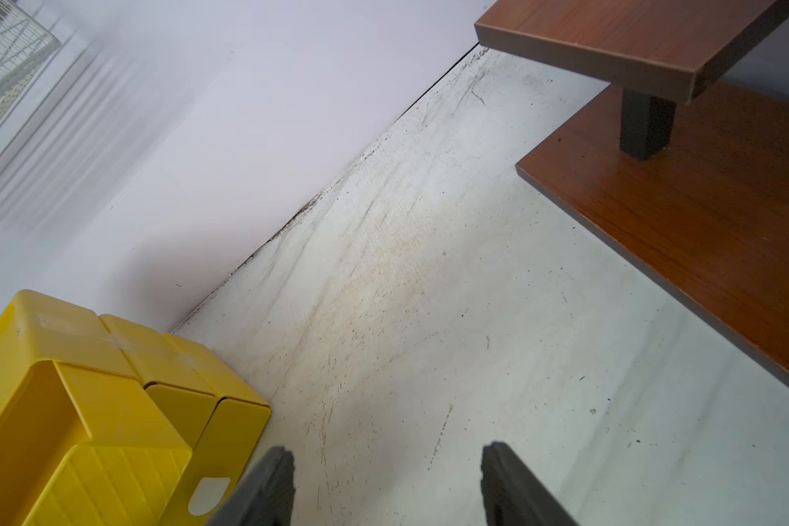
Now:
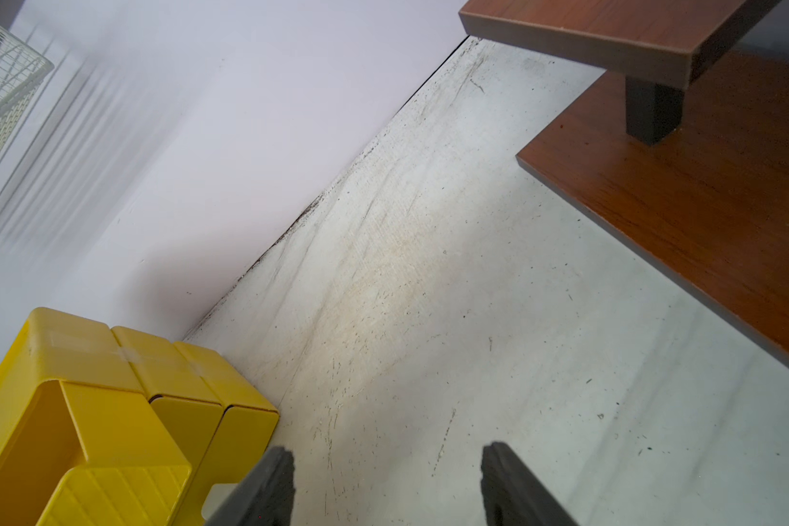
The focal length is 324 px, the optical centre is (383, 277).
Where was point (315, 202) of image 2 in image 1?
[313, 200]
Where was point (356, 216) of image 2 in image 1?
[355, 216]
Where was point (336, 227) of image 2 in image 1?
[335, 226]
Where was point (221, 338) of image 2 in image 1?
[210, 333]
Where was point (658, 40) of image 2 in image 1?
[664, 59]
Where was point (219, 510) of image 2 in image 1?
on the gripper
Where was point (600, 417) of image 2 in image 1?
[592, 412]
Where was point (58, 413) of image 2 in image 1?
[49, 396]
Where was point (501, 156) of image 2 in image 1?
[501, 165]
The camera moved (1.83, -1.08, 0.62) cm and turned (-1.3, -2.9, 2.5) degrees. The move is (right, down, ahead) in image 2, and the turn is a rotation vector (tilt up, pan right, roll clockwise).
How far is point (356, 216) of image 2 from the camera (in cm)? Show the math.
Match in image 1: (355, 216)
Lens distortion: small
Without the rotation = (355, 216) rotated by (1.3, 2.9, -2.5) degrees = (369, 209)
Shift in x = 369 − 356 = 13 px
Pixels from centre = 369 − 383 = -14 px
Depth = (focal length × move right − pixels from centre × move ahead) ÷ shift = (324 × 1.83 − (-14) × 0.62) ÷ 13 = (592.92 − (-8.68)) ÷ 13 = 601.6 ÷ 13 = 46.3 cm
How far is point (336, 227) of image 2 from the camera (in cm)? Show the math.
Match in image 1: (335, 226)
Lens distortion: small
Without the rotation = (335, 226) rotated by (1.3, 2.9, -2.5) degrees = (349, 221)
Shift in x = 349 − 336 = 13 px
Pixels from centre = 349 − 383 = -34 px
Depth = (focal length × move right − pixels from centre × move ahead) ÷ shift = (324 × 1.83 − (-34) × 0.62) ÷ 13 = (592.92 − (-21.08)) ÷ 13 = 614 ÷ 13 = 47.2 cm
